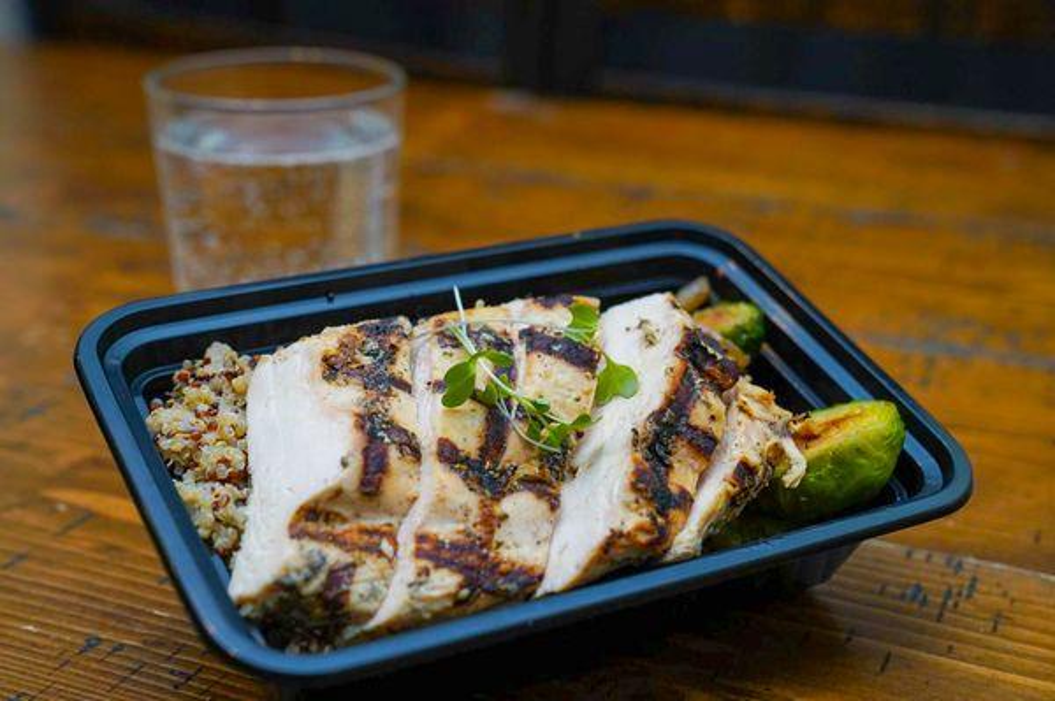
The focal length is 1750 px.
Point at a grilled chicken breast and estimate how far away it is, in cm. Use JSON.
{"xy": [484, 466], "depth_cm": 40.4}
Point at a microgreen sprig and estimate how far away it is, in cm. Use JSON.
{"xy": [517, 403], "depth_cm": 41.4}
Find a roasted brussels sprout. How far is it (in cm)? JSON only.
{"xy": [839, 461], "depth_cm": 42.0}
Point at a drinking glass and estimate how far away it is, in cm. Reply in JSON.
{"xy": [276, 160], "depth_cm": 59.4}
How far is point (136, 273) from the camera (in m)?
0.639
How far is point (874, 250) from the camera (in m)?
0.677
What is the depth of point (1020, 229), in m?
0.703
